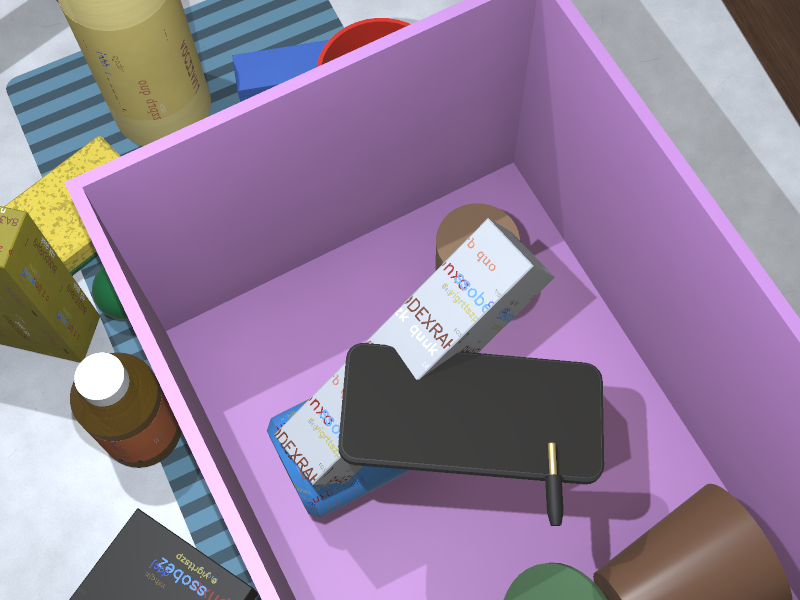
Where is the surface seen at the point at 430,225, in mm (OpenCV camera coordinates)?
(22, -55, 850)

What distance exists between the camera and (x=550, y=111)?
2.461 feet

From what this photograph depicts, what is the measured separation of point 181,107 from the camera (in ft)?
2.782

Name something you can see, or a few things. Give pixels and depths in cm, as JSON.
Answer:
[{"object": "box", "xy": [426, 336], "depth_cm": 64.6}, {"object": "phone", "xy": [473, 415], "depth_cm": 63.8}]

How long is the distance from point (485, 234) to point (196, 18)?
1.327ft

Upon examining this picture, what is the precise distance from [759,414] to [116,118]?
1.659 ft

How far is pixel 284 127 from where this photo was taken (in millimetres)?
670

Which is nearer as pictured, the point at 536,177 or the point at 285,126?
the point at 285,126

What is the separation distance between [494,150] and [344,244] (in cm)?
12.8

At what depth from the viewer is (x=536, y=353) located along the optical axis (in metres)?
0.810

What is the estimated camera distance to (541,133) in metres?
0.784

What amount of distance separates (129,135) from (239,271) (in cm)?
16.2

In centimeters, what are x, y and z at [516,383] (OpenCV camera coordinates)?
(6.5, 4.7, 64.9)

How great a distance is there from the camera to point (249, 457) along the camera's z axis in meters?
0.786

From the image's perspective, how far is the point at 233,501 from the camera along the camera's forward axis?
22.09 inches

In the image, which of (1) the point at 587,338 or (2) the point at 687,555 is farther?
(1) the point at 587,338

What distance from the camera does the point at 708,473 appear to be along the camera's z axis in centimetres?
77.5
